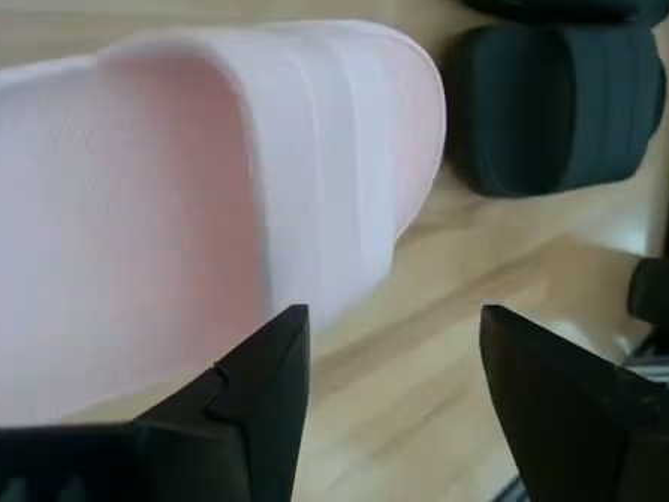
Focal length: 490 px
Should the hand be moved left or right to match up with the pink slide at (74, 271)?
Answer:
left
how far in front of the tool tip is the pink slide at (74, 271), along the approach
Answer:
30 mm
